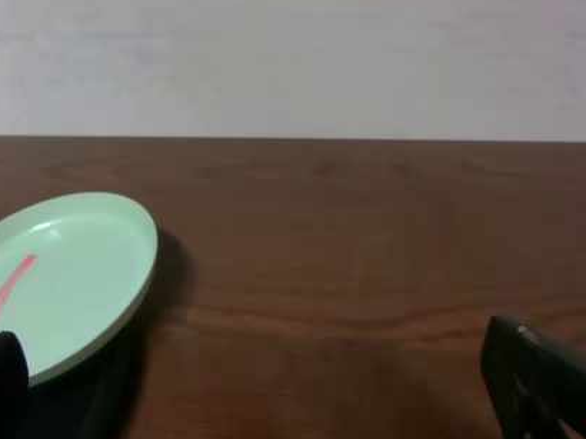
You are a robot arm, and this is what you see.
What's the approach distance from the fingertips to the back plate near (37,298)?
Approximately 21.0 cm.
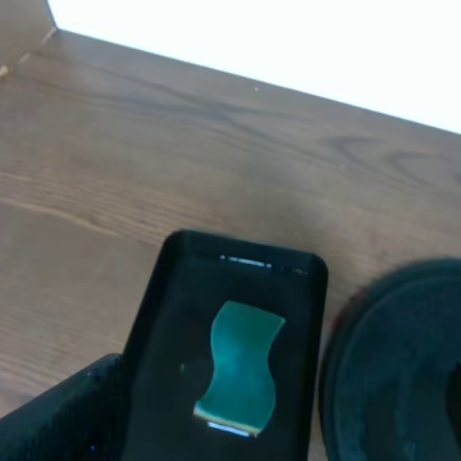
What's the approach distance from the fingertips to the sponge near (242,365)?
Approximately 24.2 cm.
